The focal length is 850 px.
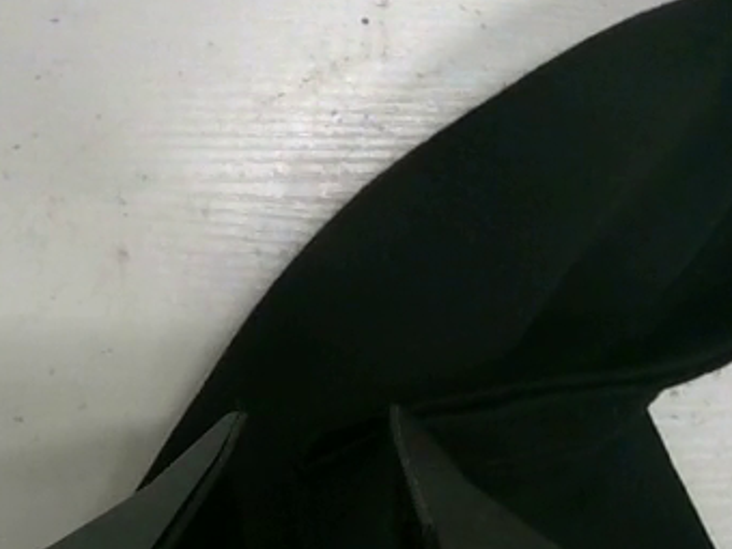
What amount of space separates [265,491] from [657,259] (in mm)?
96

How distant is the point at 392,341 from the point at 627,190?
5.7 cm

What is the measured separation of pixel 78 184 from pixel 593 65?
114 mm

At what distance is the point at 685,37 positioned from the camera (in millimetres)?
175

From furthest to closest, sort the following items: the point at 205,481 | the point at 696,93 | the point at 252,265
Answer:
the point at 252,265, the point at 696,93, the point at 205,481

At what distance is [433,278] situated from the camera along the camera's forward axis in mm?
177

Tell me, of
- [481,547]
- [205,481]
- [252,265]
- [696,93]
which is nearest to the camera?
[481,547]

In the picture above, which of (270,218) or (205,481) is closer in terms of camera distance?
(205,481)

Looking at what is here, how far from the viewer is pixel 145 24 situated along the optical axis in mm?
192

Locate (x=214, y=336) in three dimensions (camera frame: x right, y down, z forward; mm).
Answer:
(-35, 14, 193)

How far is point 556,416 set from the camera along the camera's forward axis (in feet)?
0.60

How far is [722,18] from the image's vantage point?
17.5cm

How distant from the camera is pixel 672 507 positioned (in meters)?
0.21

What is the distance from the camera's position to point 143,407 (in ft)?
0.62

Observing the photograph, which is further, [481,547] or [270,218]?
[270,218]

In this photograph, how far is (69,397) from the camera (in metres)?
0.19

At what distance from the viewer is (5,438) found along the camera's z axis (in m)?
0.18

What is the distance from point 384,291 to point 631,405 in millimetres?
65

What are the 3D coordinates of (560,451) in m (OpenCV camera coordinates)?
(0.044, 0.040, 0.190)

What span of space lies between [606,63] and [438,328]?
6.4 centimetres

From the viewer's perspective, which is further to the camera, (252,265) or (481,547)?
(252,265)

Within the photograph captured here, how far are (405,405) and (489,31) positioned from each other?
93 mm

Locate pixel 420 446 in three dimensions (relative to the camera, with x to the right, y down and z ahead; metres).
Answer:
(0.008, 0.026, 0.125)
